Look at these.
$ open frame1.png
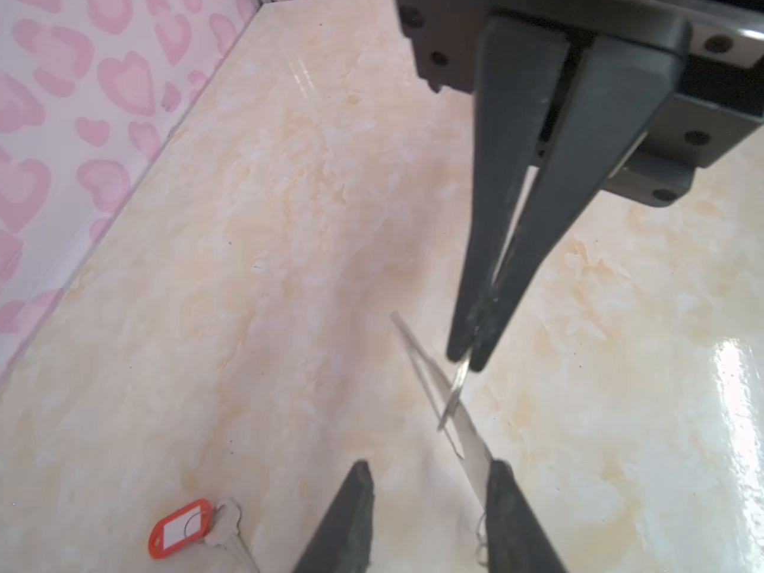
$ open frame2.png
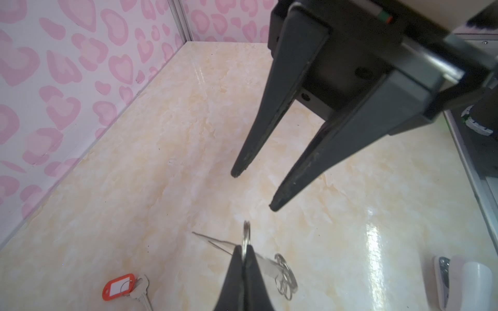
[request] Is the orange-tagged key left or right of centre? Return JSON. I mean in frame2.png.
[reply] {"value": "left"}
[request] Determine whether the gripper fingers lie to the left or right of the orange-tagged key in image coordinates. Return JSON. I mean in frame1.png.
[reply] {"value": "right"}
